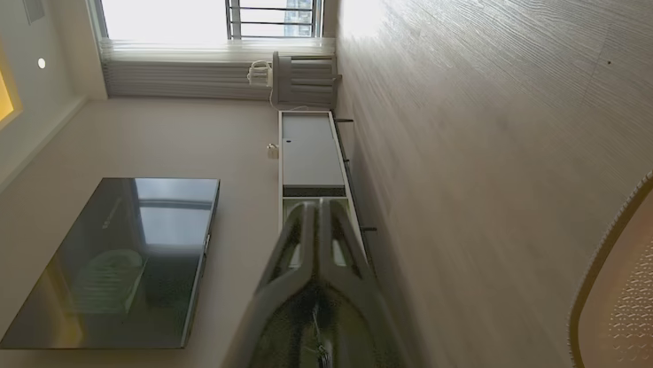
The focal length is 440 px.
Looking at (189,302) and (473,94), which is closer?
(473,94)

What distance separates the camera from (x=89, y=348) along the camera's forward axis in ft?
5.896

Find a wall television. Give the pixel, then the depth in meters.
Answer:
[120, 259], 2.193 meters

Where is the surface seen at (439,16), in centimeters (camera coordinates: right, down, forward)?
(35.5, -52.7, 134.3)

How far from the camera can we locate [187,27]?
373.5 cm

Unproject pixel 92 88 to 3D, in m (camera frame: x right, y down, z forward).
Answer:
(-2.067, -0.843, 3.738)

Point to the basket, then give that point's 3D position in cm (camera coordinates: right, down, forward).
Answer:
(633, 267), at (31.1, 8.4, 45.6)

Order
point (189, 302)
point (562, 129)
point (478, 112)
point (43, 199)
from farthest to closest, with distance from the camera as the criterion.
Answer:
point (43, 199), point (189, 302), point (478, 112), point (562, 129)

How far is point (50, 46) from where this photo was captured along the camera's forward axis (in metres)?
3.448

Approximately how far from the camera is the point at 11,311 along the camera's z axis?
203.8 cm

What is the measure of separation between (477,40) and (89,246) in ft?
6.864

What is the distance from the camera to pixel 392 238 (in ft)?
6.848

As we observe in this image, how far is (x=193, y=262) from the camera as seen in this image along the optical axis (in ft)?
7.184

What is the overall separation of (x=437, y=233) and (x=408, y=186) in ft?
1.152

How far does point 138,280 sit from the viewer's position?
6.832 feet

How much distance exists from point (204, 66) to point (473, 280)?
120.79 inches

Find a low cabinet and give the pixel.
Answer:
(311, 152)

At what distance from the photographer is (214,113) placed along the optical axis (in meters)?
3.579

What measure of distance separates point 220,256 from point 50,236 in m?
1.018

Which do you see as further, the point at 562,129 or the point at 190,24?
the point at 190,24
